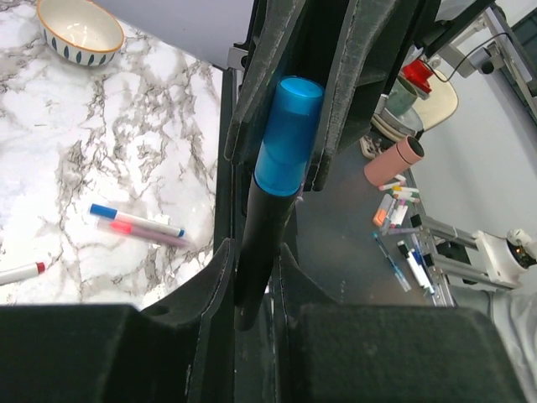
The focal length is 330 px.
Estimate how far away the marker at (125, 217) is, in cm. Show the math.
Real span ~ 12.0 cm
Edges: (91, 208), (183, 234)
Apparent span = sqrt((183 - 91)**2 + (234 - 208)**2) = 96 px
Depth = focal length * real span / apparent span = 330 * 12.0 / 96 = 41.2 cm
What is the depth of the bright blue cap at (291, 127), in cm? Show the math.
Real span ~ 3.5 cm
Edges: (274, 194), (304, 78)
Apparent span = sqrt((304 - 274)**2 + (194 - 78)**2) = 120 px
Depth = focal length * real span / apparent span = 330 * 3.5 / 120 = 9.6 cm
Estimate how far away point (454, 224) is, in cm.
225.4
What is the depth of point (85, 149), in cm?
44.8
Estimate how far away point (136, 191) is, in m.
0.462
